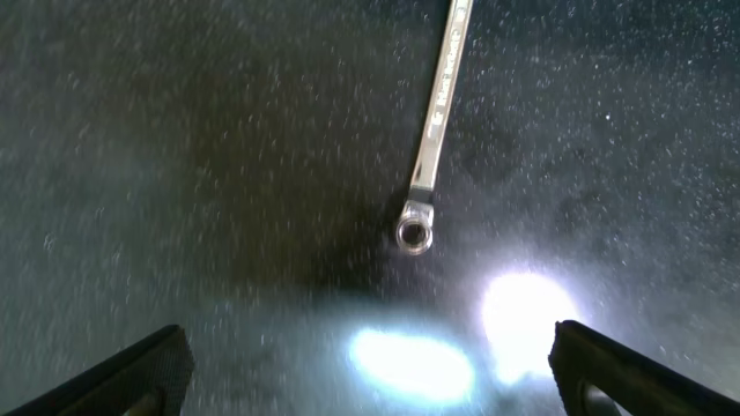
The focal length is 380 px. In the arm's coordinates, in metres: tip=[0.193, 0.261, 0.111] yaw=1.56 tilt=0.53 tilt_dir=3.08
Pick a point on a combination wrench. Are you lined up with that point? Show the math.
Combination wrench: at (439, 104)
Going straight down, the gripper lands at: (368, 288)
Offset right in the image ≈ 0.036 m
Offset up in the image ≈ 0.097 m
Image right, in the arm's axes = (cos(yaw), sin(yaw)) = (cos(1.56), sin(1.56)) = (0.011, 1.000)
Image up, in the arm's axes = (-sin(yaw), cos(yaw)) = (-1.000, 0.011)
Move = offset right · image right + offset up · image up = 0.036 · (0.011, 1.000) + 0.097 · (-1.000, 0.011) = (-0.097, 0.037) m
New position = tip + move = (0.193, 0.261) + (-0.097, 0.037) = (0.096, 0.298) m
Distance to move = √((-0.097)² + 0.037²) = 0.104 m
Lined up (within 0.02 m)? 0.104 ≥ 0.02, so no
